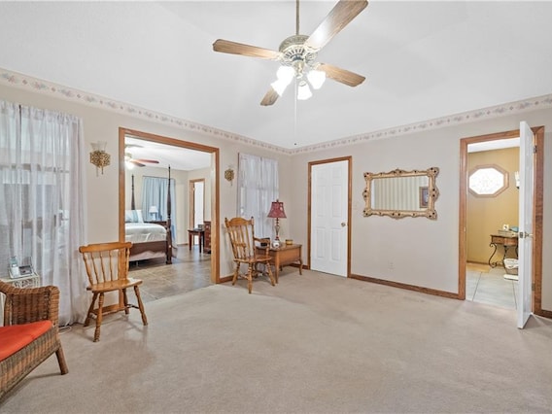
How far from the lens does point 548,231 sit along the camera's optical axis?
2.94 metres

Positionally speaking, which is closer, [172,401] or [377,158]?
[172,401]

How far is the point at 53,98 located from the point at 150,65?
104cm

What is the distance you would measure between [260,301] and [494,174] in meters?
5.59

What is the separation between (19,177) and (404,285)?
4791 mm

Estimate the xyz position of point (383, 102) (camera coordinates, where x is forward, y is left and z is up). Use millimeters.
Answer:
(3410, -1399, 1361)

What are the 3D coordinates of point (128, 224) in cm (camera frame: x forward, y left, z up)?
(576, 332, -39)

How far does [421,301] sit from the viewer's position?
3.37 metres

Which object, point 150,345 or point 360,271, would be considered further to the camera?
point 360,271

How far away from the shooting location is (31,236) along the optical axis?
94.1 inches

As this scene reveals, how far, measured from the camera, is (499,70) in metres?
2.65

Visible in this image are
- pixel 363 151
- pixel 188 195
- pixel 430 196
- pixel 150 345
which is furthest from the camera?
pixel 188 195

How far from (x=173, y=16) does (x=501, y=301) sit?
4.82 metres

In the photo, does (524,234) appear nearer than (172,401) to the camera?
No

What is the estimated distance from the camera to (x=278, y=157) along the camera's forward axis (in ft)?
17.1

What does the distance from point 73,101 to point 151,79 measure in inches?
33.0

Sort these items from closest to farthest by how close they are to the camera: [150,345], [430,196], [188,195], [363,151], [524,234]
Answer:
1. [150,345]
2. [524,234]
3. [430,196]
4. [363,151]
5. [188,195]

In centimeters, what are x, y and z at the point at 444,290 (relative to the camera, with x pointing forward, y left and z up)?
(359, -230, -114)

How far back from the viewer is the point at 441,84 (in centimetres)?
294

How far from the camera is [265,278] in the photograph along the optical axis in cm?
439

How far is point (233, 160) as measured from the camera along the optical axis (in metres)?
4.38

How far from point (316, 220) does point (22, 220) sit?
4.13 meters

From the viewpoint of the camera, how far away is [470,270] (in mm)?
5140
